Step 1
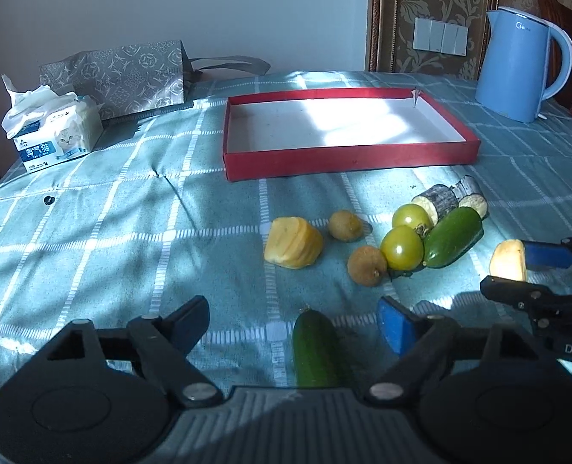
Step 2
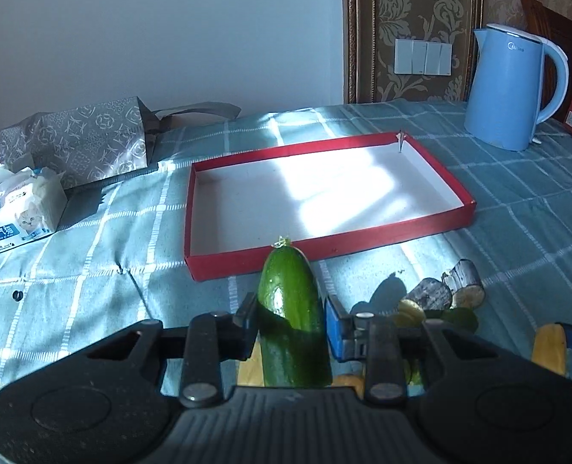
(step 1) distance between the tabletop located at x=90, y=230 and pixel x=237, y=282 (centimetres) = 17.8
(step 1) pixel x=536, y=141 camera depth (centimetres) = 43.3
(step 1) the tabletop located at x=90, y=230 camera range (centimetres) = 28.7
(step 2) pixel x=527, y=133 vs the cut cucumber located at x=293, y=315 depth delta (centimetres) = 33.0
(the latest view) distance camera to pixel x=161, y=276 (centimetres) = 30.5
